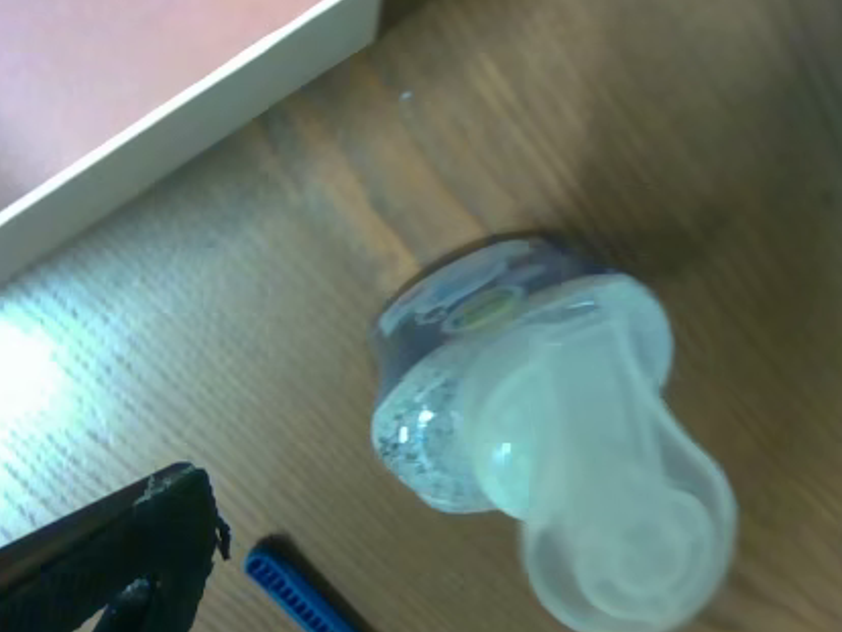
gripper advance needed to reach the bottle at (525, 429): 3 cm
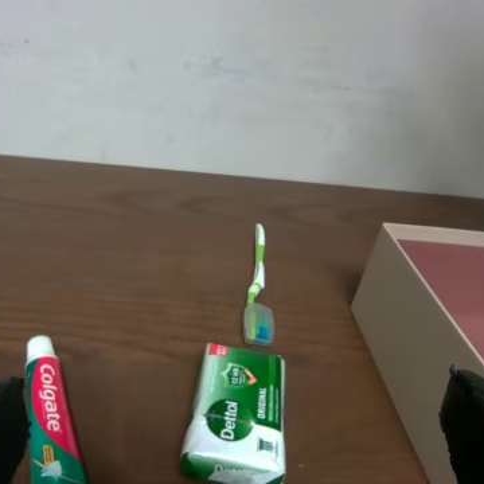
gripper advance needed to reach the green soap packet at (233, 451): 9 cm
